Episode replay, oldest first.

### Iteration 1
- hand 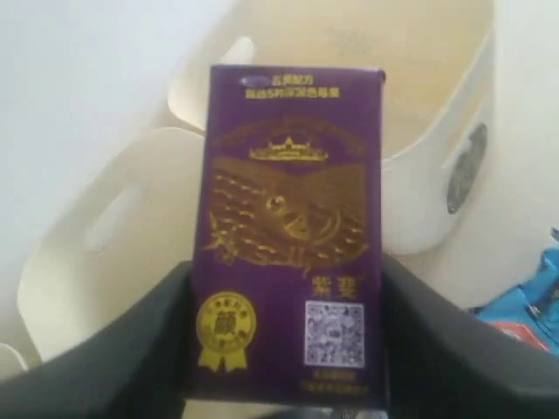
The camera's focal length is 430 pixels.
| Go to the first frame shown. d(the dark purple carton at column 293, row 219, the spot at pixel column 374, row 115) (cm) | 3.4 |
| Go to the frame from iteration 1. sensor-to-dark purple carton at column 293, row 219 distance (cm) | 10.5 |

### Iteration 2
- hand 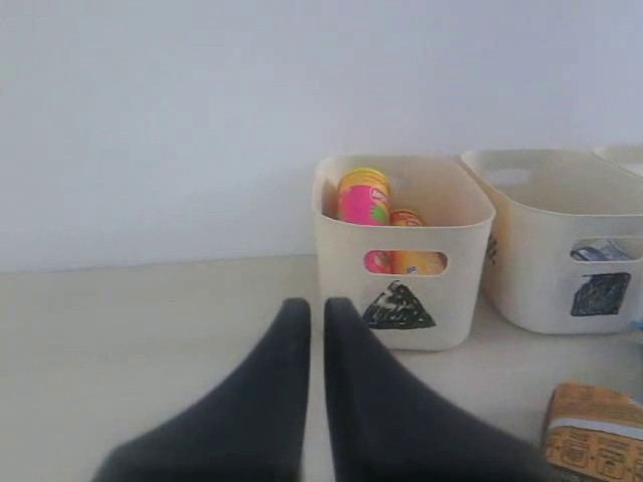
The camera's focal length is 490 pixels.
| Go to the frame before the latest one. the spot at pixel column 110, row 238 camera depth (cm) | 38.2 |
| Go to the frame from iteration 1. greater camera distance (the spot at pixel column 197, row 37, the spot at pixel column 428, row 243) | spot at pixel column 197, row 37 |
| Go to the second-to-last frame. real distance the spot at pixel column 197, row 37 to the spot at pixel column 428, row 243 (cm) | 26.9 |
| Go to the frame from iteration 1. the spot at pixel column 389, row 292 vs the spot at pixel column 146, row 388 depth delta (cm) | 4.6 |
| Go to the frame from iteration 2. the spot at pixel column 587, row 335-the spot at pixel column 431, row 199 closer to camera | spot at pixel column 587, row 335 |
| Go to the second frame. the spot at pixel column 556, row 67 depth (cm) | 64.7 |
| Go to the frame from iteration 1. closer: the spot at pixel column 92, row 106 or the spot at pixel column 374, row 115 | spot at pixel column 374, row 115 |
